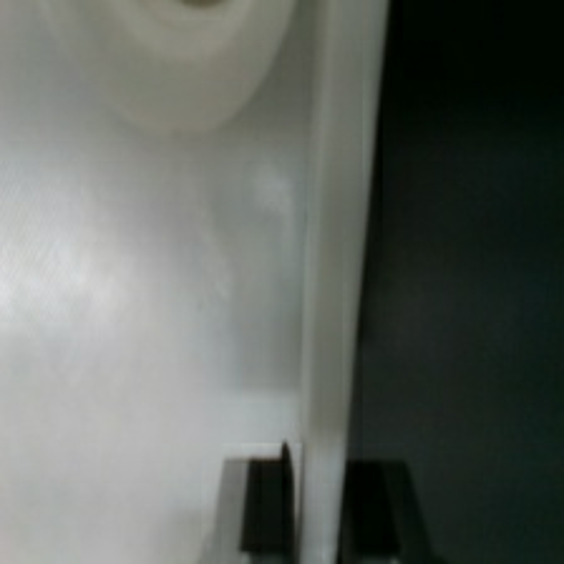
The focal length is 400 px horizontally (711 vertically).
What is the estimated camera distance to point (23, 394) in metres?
0.107

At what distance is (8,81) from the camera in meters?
0.084

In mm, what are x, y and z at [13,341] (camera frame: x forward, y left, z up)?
(102, 70, -9)

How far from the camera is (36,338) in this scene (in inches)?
4.01

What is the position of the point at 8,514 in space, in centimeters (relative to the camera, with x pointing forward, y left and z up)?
(12.0, 8.4, -4.0)

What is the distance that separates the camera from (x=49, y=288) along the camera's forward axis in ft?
0.320

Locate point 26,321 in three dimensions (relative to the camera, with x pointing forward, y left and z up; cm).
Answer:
(10.0, 6.5, -0.6)

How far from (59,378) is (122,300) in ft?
0.078

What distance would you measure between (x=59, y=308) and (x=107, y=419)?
21 millimetres

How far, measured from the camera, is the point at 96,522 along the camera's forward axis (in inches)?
4.74

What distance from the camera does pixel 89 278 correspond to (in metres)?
0.097

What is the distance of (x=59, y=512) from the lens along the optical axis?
0.119 metres

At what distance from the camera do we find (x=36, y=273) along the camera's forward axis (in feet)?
0.317

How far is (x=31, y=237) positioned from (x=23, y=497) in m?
0.051

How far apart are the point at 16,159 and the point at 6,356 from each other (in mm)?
33

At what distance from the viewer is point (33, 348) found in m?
0.103
